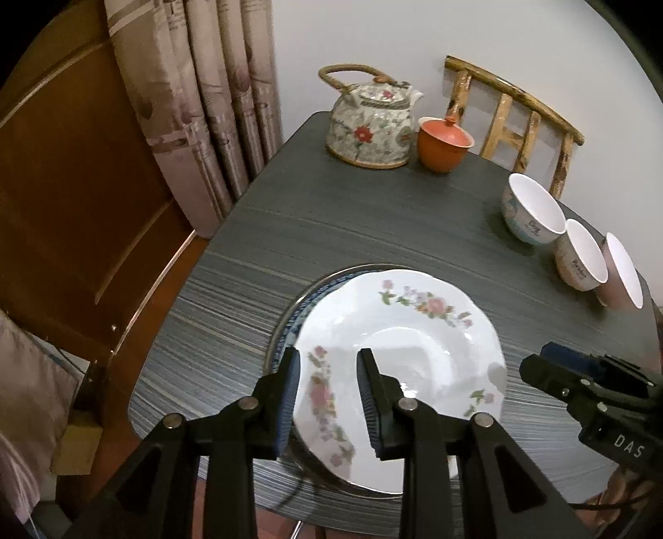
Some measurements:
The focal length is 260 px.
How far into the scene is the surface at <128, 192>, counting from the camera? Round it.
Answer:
About 54 cm.
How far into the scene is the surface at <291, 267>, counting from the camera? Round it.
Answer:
About 26 cm.
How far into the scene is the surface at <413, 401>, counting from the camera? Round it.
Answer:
About 8 cm.
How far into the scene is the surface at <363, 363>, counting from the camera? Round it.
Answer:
About 11 cm.
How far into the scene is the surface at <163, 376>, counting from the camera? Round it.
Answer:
About 20 cm.
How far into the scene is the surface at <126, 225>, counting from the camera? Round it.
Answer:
About 58 cm.
